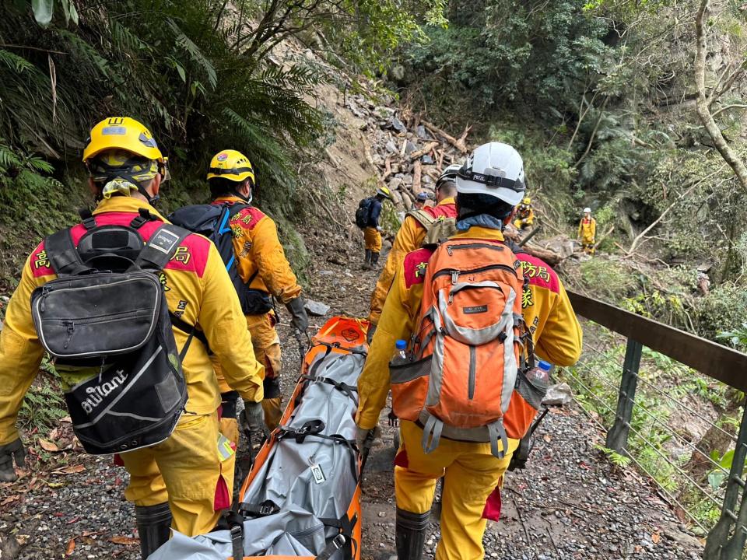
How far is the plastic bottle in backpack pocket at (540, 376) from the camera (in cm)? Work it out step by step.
Opposite edges: (543, 360), (543, 389)
Actual size ~ 13.3 cm
Apparent size = 389 - 360 = 29 px
Focal length ~ 450 px
Depth = focal length * actual size / apparent size = 450 * 13.3 / 29 = 206.4 cm
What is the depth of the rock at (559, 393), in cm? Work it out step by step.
Opposite edges: (542, 399), (572, 399)
Actual size ~ 31.2 cm
Apparent size = 572 - 542 = 30 px
Depth = focal length * actual size / apparent size = 450 * 31.2 / 30 = 468.0 cm
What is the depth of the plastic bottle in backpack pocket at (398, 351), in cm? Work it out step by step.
Opposite edges: (402, 339), (398, 363)
Actual size ~ 11.1 cm
Apparent size = sqrt((402 - 398)**2 + (363 - 339)**2) = 24 px
Depth = focal length * actual size / apparent size = 450 * 11.1 / 24 = 208.1 cm
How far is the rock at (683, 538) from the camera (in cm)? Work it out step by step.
Opposite edges: (662, 530), (702, 547)
Actual size ~ 28.1 cm
Apparent size = sqrt((702 - 662)**2 + (547 - 530)**2) = 43 px
Depth = focal length * actual size / apparent size = 450 * 28.1 / 43 = 294.1 cm
